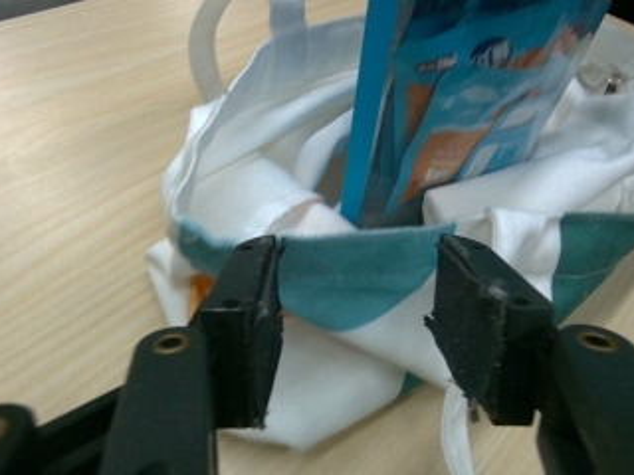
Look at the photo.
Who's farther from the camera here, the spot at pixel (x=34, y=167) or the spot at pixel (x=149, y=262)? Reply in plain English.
The spot at pixel (x=34, y=167) is the more distant one.

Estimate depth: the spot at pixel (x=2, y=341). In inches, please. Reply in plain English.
It's 7.5 in away.

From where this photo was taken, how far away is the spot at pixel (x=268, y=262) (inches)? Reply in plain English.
Its depth is about 3.6 in.

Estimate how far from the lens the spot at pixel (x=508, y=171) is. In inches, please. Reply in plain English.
The depth is 7.8 in.

